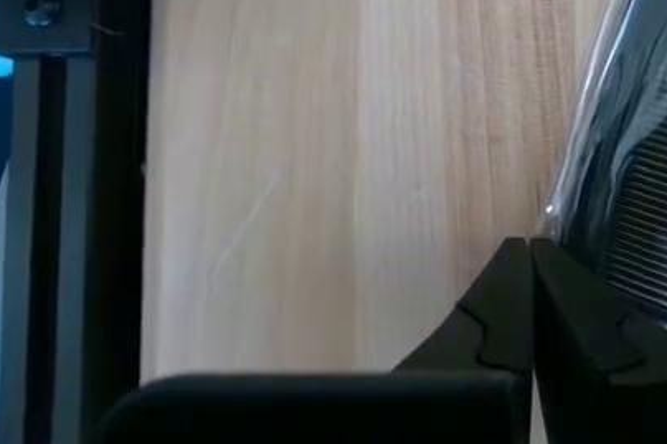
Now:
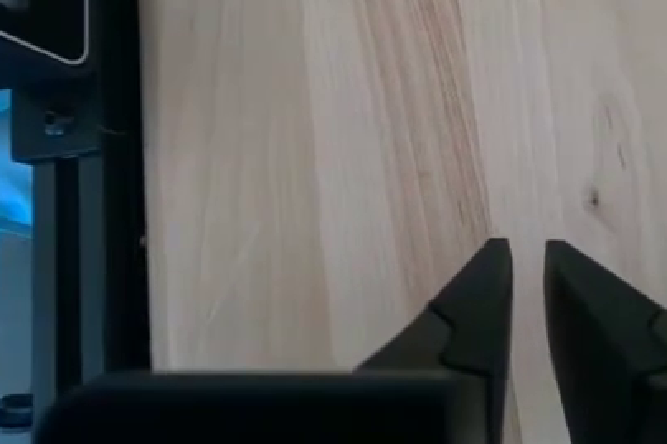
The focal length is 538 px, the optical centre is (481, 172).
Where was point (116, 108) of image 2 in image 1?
[112, 1]
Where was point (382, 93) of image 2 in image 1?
[454, 21]
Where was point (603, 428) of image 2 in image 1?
on the gripper
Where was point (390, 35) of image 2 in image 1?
out of view
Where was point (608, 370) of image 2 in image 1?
on the gripper
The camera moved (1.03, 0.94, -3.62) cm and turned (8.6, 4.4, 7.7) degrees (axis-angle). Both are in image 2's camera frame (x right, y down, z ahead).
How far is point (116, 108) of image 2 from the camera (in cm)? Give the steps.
Match in image 1: (112, 1)
Lens distortion: small
Without the rotation = (112, 1) rotated by (-8.6, -4.4, -7.7) degrees = (45, 133)
Disparity in x = 45 - 116 = -71 px
Pixels from centre = 45 - 481 = -436 px
Depth = (focal length · move right - pixels from centre · move ahead) / disparity = (538 · 1.03 - (-436) · (-3.62)) / (-71) = (554.14 - 1578.32) / (-71) = -1024.18 / (-71) = 14.4 cm
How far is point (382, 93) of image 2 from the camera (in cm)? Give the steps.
Match in image 1: (454, 21)
Lens distortion: small
Without the rotation = (454, 21) rotated by (-8.6, -4.4, -7.7) degrees = (400, 112)
Disparity in y = 112 - 93 = 19 px
Pixels from centre = 112 - 172 = -60 px
Depth = (focal length · move down - pixels from centre · move ahead) / disparity = (538 · 0.94 - (-60) · (-3.62)) / 19 = (505.72 - 217.2) / 19 = 288.52 / 19 = 15.2 cm
